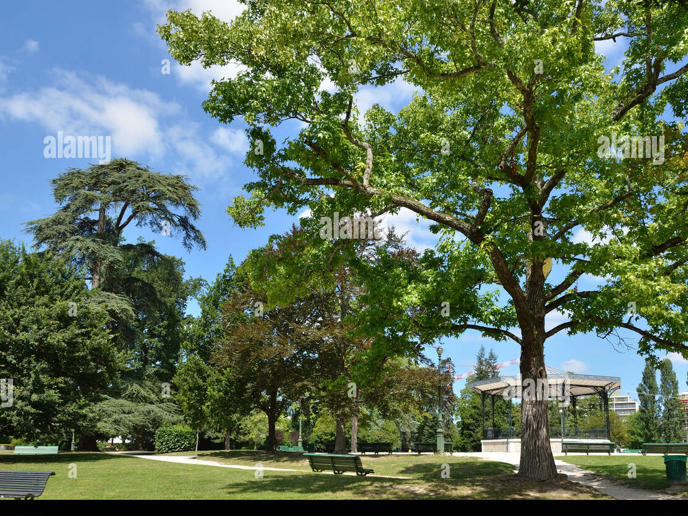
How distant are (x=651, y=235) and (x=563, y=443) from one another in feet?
51.7

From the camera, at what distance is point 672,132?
1468 centimetres

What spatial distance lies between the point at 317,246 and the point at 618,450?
26.4 m

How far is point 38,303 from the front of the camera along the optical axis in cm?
2458

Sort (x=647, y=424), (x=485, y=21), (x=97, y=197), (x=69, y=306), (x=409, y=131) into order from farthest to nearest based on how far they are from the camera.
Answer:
(x=647, y=424) > (x=97, y=197) > (x=69, y=306) > (x=409, y=131) > (x=485, y=21)

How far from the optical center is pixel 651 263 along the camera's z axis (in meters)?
12.3

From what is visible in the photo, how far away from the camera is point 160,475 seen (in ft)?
59.1

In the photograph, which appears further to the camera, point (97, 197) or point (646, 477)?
point (97, 197)

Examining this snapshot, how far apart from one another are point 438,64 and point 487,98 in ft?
10.3

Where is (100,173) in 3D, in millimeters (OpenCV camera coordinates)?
(-15896, -5510, 34378)

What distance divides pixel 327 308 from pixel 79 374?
42.2 ft

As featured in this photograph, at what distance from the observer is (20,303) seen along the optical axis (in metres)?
24.5

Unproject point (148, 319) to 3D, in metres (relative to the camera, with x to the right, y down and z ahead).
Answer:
(-14.37, 4.51, 38.63)

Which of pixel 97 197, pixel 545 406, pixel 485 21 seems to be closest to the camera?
pixel 485 21

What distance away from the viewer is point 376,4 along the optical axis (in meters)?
12.9

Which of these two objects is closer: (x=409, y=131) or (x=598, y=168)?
(x=598, y=168)

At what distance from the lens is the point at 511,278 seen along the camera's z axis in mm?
14358

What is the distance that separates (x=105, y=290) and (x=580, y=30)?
32.2 m

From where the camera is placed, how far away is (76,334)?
81.2 ft

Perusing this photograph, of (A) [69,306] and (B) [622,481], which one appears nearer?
(B) [622,481]

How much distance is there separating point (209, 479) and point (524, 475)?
9828 millimetres

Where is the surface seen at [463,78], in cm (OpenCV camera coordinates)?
(300, -450, 1297)

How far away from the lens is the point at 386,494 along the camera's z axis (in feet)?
43.6
